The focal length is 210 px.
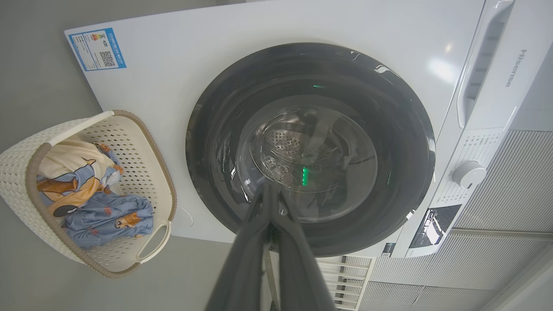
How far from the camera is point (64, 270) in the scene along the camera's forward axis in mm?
377

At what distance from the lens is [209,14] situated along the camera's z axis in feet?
0.95

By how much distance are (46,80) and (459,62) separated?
0.63m

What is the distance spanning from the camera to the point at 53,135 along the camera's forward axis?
0.901ft

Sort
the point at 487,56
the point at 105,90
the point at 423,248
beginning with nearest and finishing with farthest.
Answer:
the point at 487,56
the point at 105,90
the point at 423,248

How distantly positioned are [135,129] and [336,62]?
14.44 inches

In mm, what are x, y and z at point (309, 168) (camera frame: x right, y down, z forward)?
(72, 39, 448)

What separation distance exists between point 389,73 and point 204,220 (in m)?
0.51

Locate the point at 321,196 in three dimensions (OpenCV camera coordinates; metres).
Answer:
(0.101, 0.104, 0.473)

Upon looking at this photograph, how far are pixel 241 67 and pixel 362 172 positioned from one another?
29.4 cm

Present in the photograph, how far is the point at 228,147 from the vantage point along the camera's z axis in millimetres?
386

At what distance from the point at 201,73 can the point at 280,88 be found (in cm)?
13.7

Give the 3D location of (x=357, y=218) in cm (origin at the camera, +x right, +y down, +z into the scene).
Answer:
(17.1, 14.3, 43.9)

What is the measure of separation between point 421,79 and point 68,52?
1.896 feet

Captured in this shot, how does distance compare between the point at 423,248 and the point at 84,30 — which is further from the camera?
the point at 423,248

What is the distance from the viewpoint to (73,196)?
327 mm

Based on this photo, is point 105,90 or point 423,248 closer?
point 105,90

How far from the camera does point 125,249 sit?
400 millimetres

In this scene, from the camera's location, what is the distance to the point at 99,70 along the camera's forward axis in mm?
361

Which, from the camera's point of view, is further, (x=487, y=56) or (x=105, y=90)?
(x=105, y=90)

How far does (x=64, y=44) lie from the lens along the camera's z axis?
1.142 feet

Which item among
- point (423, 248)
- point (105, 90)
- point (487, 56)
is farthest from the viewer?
point (423, 248)

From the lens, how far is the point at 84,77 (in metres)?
0.39
